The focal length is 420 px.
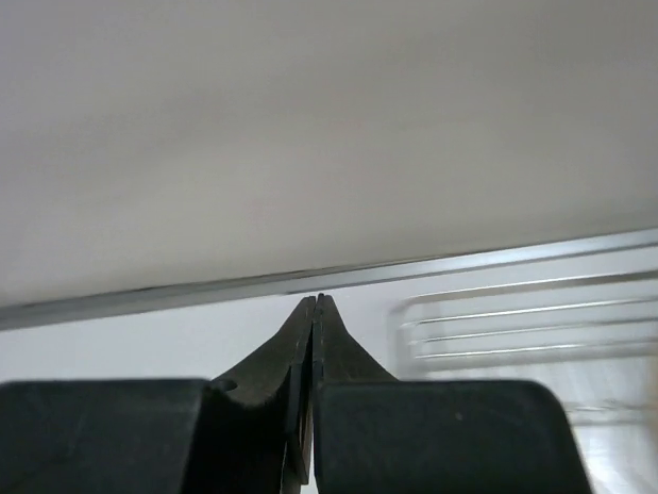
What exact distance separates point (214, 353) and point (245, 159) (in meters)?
0.251

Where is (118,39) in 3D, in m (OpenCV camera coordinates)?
(-0.196, -0.192, 0.390)

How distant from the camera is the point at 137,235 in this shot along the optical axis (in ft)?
1.918

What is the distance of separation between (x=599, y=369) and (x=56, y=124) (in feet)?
2.041

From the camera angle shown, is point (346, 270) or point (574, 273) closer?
point (574, 273)

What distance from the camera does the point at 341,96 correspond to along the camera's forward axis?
0.415 metres

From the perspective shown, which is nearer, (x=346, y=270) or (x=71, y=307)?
(x=346, y=270)

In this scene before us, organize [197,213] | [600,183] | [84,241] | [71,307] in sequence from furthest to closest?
[71,307], [84,241], [197,213], [600,183]

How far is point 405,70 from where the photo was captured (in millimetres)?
392

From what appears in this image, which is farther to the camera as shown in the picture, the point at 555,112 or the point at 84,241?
the point at 84,241

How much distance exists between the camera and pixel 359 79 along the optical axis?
0.401 meters

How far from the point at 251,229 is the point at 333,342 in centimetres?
47.4

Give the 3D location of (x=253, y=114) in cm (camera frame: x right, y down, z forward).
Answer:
(-7.8, -13.7, 43.7)

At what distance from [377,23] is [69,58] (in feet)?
0.972

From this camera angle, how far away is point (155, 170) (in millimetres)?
499

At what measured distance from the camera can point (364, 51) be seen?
38.2 centimetres

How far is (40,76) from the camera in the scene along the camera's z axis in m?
0.421

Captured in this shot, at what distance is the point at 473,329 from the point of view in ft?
1.551

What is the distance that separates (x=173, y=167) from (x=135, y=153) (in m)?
0.044

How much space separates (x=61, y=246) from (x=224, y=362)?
312 millimetres

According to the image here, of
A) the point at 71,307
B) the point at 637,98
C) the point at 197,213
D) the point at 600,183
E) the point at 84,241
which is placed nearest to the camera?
the point at 637,98

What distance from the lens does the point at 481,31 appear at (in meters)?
0.362

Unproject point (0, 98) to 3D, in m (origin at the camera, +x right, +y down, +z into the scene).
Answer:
(-0.346, -0.156, 0.442)
